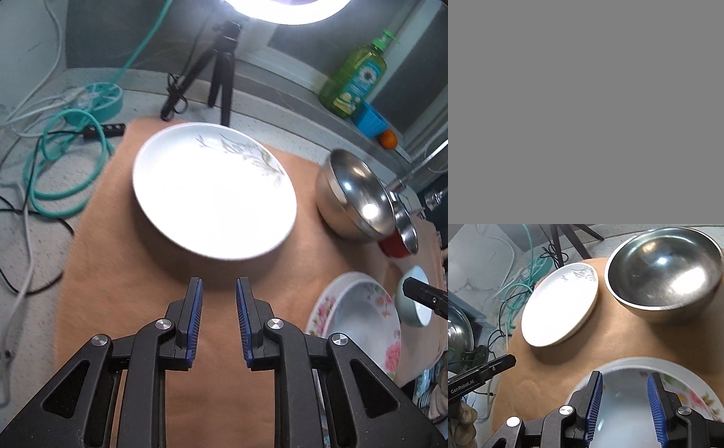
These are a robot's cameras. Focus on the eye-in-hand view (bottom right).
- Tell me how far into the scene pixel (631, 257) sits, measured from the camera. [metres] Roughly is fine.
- 0.23 metres
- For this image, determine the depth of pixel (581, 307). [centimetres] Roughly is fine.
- 31 centimetres
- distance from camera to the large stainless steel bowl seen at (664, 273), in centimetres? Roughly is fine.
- 22 centimetres
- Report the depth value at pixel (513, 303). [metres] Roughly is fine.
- 0.55 metres
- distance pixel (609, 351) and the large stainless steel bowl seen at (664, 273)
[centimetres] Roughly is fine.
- 13 centimetres
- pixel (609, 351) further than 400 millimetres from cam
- no
